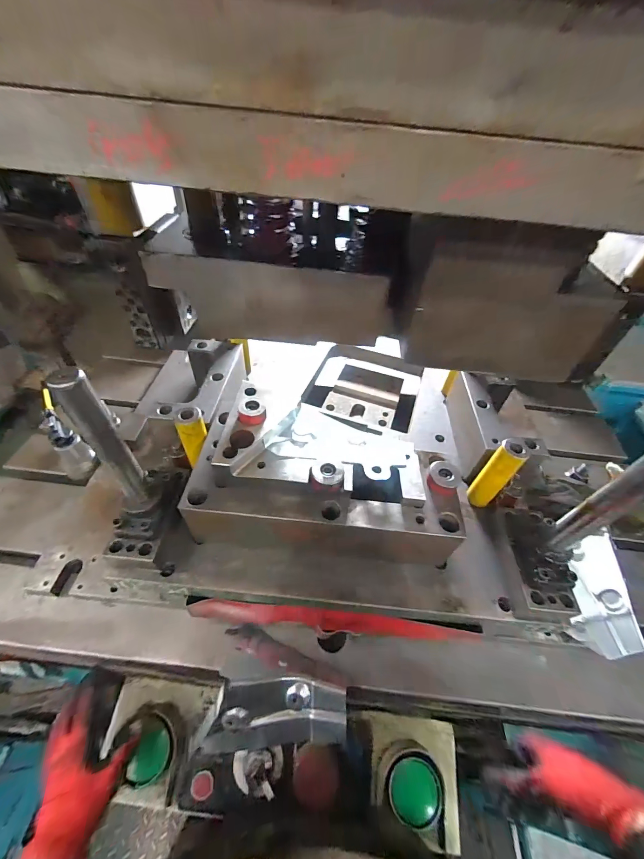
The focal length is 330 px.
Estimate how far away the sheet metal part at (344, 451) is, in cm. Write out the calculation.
Endpoints: (267, 440), (425, 498)
Real size ≈ 25.5 cm
Size in pixels = √((425 − 267)² + (498 − 440)²) = 168 px
Distance from the camera = focal length × real size / size in pixels = 330 × 25.5 / 168 = 50.1 cm
